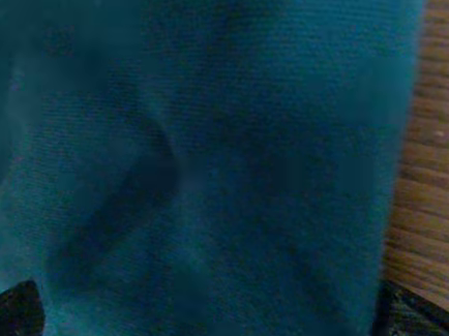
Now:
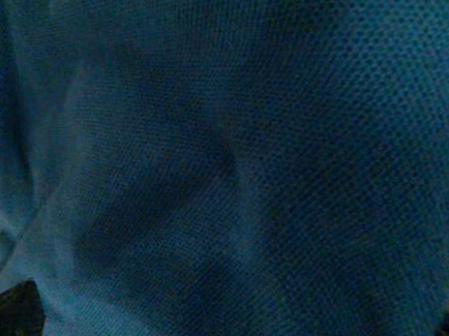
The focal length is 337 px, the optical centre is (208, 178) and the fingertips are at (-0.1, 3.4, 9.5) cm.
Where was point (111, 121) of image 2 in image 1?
[54, 112]
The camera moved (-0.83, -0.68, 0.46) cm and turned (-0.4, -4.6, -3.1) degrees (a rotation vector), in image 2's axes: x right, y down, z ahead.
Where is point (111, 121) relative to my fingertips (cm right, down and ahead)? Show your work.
Match in image 1: (54, 112)
Lens distortion: small
With the camera's turn undone = (54, 112) rotated by (0.4, 4.6, 3.1) degrees = (89, 104)
Parallax in x = 89 - 111 = -22 px
Pixels from centre = 89 - 208 = -119 px
Depth = (focal length * move right - pixels from centre * move ahead) / parallax = (337 * (-0.83) - (-119) * 0.46) / (-22) = (-279.71 - (-54.74)) / (-22) = -224.97 / (-22) = 10.2 cm
Right of the camera = (x - centre x) * depth / focal length = (111 - 208) * 10.2 / 337 = -2.9 cm
Down from the camera = (y - centre y) * depth / focal length = (121 - 178) * 10.2 / 337 = -1.7 cm
Offset = (right, down, depth) - fingertips = (-2.9, -1.7, 10.2) - (-0.1, 3.4, 9.5) = (-2.8, -5.1, 0.7) cm
If I closed now, would that point be between the fingertips? no
